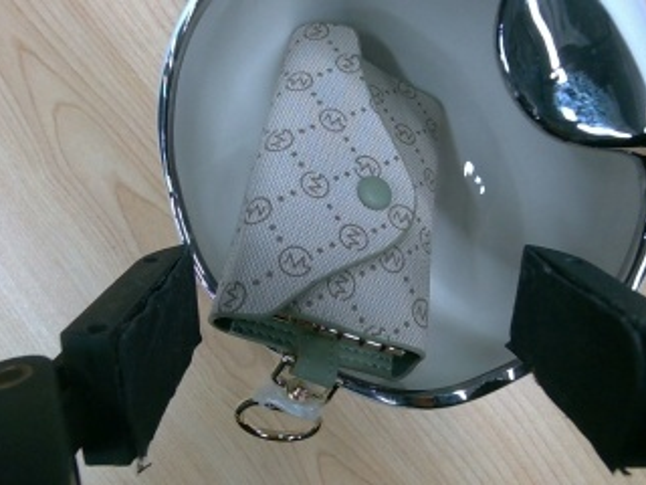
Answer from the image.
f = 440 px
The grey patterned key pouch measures 2.3 inches across.
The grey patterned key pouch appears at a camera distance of 4.6 inches.
